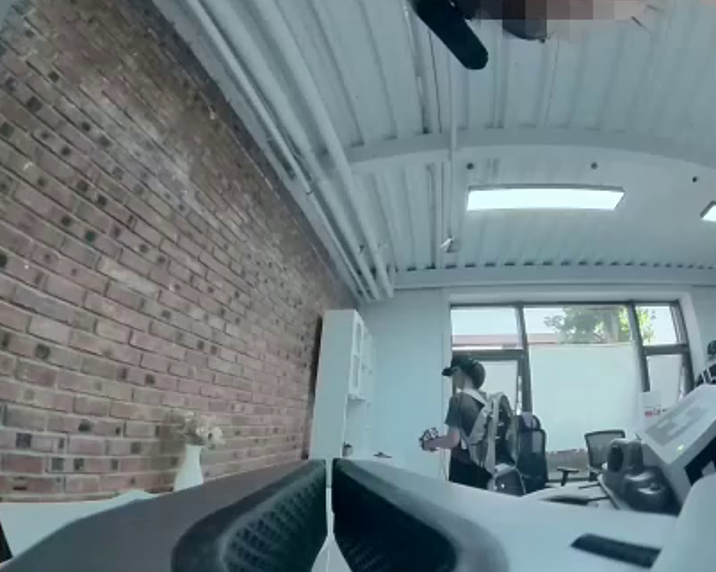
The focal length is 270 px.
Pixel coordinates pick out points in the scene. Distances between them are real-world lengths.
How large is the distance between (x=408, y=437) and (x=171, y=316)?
2.83m

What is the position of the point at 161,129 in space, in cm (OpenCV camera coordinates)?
(-76.9, -67.2, 87.6)

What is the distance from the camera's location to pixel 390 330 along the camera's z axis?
11.265 ft

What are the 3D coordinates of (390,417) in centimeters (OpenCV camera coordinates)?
(41.2, 153.1, 290.9)

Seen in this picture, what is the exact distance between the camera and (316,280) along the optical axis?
2336mm

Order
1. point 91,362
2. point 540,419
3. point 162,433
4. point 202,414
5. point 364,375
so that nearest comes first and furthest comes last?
point 91,362
point 162,433
point 202,414
point 364,375
point 540,419

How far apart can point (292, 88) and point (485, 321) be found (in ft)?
11.23

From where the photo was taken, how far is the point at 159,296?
2.755ft

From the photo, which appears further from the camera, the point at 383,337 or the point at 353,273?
the point at 383,337

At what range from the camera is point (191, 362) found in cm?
94.8

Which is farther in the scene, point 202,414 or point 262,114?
point 262,114

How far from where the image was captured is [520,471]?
2.08 meters

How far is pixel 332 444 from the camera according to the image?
175.2cm

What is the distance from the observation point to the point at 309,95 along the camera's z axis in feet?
4.33

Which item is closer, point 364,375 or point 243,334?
point 243,334

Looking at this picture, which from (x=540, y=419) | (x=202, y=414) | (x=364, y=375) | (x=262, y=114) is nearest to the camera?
(x=202, y=414)

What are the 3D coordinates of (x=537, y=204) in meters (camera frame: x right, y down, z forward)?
(1.334, -0.641, 1.856)

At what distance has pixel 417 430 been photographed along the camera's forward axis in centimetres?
281.6

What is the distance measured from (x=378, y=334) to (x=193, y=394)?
2682 millimetres

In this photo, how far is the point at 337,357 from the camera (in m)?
2.07

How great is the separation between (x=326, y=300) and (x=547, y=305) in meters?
3.14

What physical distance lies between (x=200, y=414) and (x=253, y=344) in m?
0.50

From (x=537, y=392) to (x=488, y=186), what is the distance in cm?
271.3
